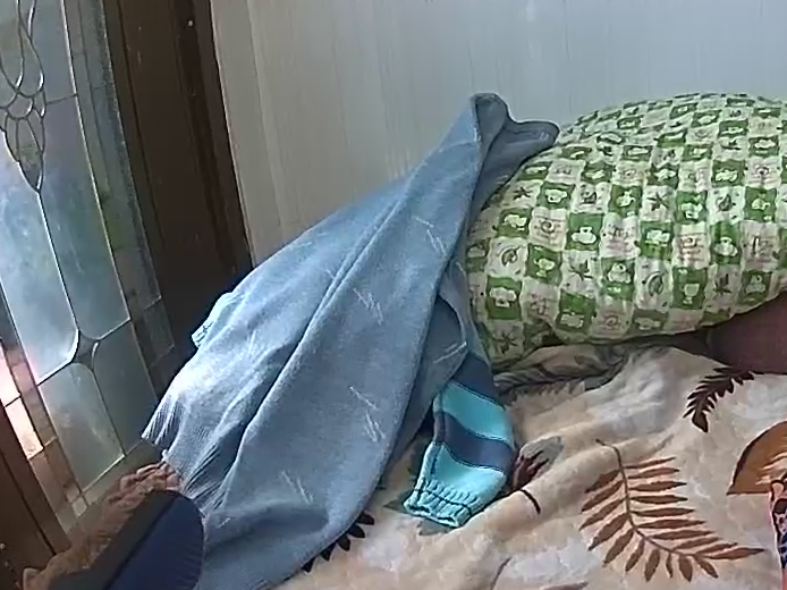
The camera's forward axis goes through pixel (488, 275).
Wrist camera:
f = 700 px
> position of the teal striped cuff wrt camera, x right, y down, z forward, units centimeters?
-2.8, 15.0, 63.5
